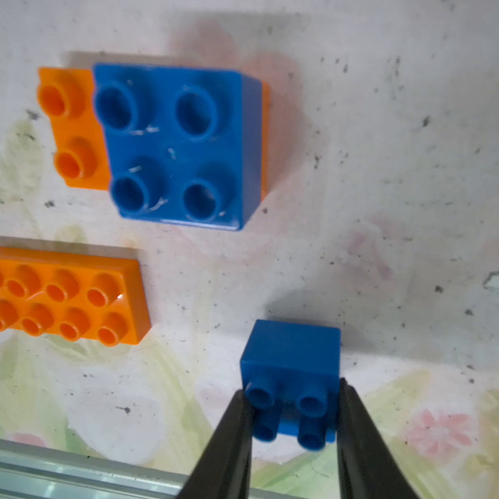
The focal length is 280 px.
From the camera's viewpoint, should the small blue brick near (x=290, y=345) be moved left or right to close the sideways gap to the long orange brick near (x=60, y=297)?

left

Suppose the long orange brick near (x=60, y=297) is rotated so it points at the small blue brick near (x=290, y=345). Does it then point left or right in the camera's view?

right

